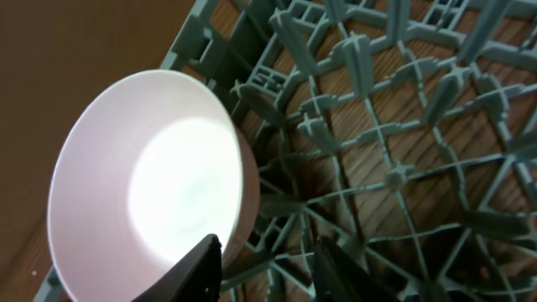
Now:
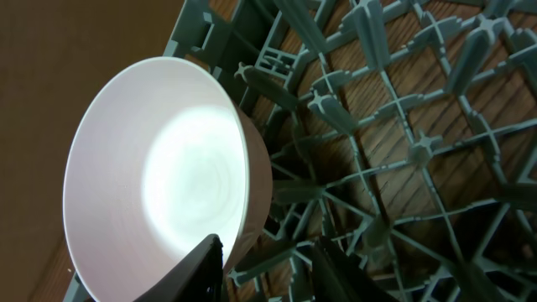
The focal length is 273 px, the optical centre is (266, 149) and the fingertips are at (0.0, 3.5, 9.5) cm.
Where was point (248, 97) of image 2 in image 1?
[239, 111]
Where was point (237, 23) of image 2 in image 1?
[234, 40]
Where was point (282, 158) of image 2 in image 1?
[267, 171]
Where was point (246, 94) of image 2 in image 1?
[237, 107]
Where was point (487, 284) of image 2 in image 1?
out of view
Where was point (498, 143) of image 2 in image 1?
[464, 173]
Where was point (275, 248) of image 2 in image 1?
[254, 260]
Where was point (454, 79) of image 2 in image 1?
[429, 112]
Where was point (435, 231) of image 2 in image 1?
[405, 250]
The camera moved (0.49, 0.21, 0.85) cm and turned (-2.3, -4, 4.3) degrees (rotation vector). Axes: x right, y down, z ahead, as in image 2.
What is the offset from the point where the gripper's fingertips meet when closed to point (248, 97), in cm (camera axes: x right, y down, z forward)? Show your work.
Match in image 1: (239, 111)
Lens distortion: small
Corrected for the turn = (239, 111) rotated by (2.3, 4, -4.3) degrees = (255, 101)
Disparity in x = 255 - 248 = 7 px, too small to triangulate
Depth ≈ 25.1 cm
Right of the camera = (x - centre x) * depth / focal length = (248 - 266) * 25.1 / 273 = -1.7 cm
Down from the camera = (y - centre y) * depth / focal length = (97 - 149) * 25.1 / 273 = -4.8 cm
Offset = (right, down, depth) - fingertips = (-1.7, -4.8, 25.1) - (0.0, 3.5, 9.5) = (-1.7, -8.3, 15.6) cm
Between the fingers? no
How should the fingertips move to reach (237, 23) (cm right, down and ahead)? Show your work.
Match in image 1: (234, 40)
Lens distortion: small
Corrected for the turn = (234, 40) rotated by (2.3, 4, -4.3) degrees = (244, 30)
Disparity in x = 244 - 237 = 7 px, too small to triangulate
Depth ≈ 20.9 cm
Right of the camera ≈ -2.2 cm
Down from the camera ≈ -9.8 cm
Offset = (right, down, depth) - fingertips = (-2.2, -9.8, 20.9) - (0.0, 3.5, 9.5) = (-2.2, -13.3, 11.4) cm
Between the fingers? no
